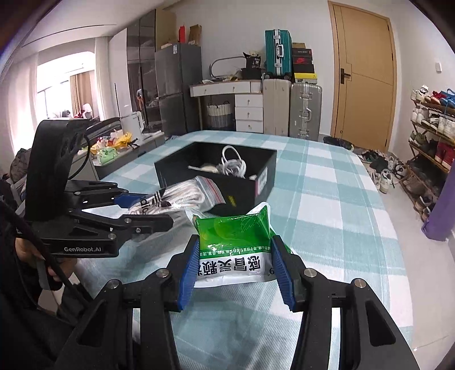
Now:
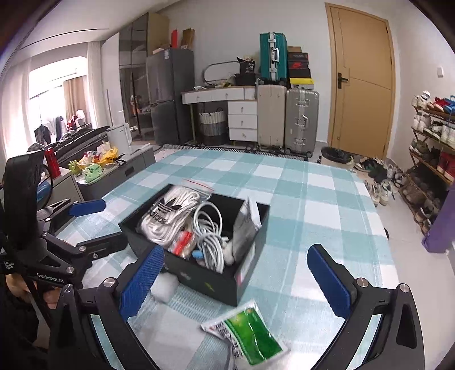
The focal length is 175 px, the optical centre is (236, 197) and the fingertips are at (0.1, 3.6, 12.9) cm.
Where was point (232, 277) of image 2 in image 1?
[252, 179]
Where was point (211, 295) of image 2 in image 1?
[232, 212]
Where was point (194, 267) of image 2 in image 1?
[223, 176]
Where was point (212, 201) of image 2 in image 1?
[234, 147]
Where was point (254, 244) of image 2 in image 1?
[267, 169]
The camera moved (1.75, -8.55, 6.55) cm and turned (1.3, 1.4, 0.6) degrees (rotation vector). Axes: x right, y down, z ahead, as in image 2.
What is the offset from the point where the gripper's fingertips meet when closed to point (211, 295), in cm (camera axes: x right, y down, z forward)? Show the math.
Same point in image 1: (232, 212)
Lens distortion: too large to triangulate
Depth by eye ≈ 18.1 cm
Right of the camera ≈ -2.9 cm
Down from the camera ≈ 11.5 cm
From the fingertips = (right, down, depth) - fingertips = (-2.9, 11.5, 18.1) - (0.1, 3.6, 12.9) = (-3.0, 7.9, 5.2) cm
If I closed now, would that point be between the fingertips? no
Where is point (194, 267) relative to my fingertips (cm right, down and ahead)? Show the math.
Same point in image 1: (223, 176)
Lens distortion: small
With the camera's turn undone = (223, 176) rotated by (-1.3, -1.4, -0.6) degrees = (219, 180)
Shift in y = 180 - 267 = -87 px
Pixels from centre = 180 - 197 = -17 px
Depth = (focal length · move down - pixels from centre · move ahead) / shift = (175 · (-8.55) - (-17) · 6.55) / (-87) = (-1496.25 - (-111.35)) / (-87) = -1384.9 / (-87) = 15.9 cm
Right of the camera ≈ -4.1 cm
Down from the camera ≈ 6.9 cm
From the fingertips = (right, down, depth) - fingertips = (-4.1, 6.9, 15.9) - (0.1, 3.6, 12.9) = (-4.2, 3.3, 3.0) cm
If I closed now, would that point be between the fingertips? no
